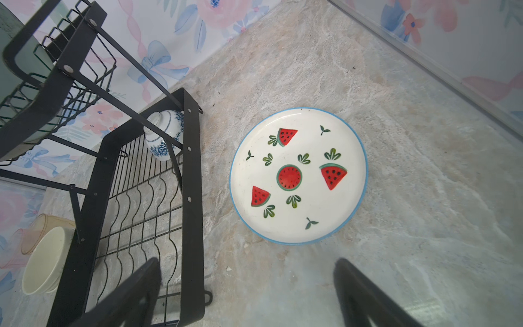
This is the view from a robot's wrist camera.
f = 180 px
**Question:** To retreat from the blue-and-white bowl seen at (158,146), should a gripper at the image's centre head left or right in the picture?
**Answer:** right

**Question:** Were the photo reflected across its horizontal midline, where would the blue-and-white bowl seen at (158,146) end up, left or right?
**Answer:** left

